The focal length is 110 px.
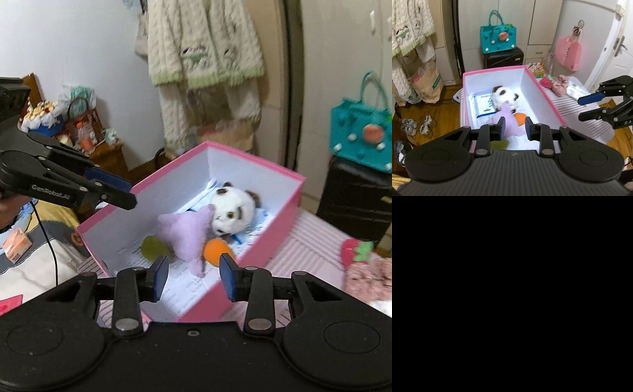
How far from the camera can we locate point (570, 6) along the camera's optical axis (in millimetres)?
814

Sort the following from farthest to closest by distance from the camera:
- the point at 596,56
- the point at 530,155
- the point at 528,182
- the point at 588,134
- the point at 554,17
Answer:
1. the point at 554,17
2. the point at 596,56
3. the point at 588,134
4. the point at 530,155
5. the point at 528,182

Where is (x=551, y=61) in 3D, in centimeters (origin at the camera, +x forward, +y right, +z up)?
(129.2, 45.7, 38.7)

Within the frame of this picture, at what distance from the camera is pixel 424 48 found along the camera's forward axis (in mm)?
748

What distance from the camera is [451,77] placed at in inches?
47.28

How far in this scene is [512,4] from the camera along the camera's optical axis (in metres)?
0.78

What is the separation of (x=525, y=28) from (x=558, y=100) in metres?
0.89

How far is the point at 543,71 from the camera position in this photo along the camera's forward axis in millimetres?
1374

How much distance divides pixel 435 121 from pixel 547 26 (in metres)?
1.57

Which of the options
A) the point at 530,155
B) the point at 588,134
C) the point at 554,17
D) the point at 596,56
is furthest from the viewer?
the point at 554,17

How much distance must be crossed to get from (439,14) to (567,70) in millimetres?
1411

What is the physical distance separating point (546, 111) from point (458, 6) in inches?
38.86

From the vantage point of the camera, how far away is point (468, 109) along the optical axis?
0.878 feet

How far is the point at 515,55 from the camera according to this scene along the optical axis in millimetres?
950

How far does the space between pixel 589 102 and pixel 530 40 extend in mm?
1112

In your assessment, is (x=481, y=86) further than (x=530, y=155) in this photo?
Yes

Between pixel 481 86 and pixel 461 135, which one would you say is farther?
pixel 481 86

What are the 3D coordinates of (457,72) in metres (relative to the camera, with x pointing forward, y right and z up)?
(1.319, -0.730, 0.265)

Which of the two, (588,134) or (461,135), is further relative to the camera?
(588,134)

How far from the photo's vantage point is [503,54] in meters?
0.91

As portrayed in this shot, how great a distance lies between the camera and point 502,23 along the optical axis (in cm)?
87.9

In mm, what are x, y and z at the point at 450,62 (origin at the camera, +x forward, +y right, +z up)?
(1081, -705, 345)

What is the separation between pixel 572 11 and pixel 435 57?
151.1 centimetres
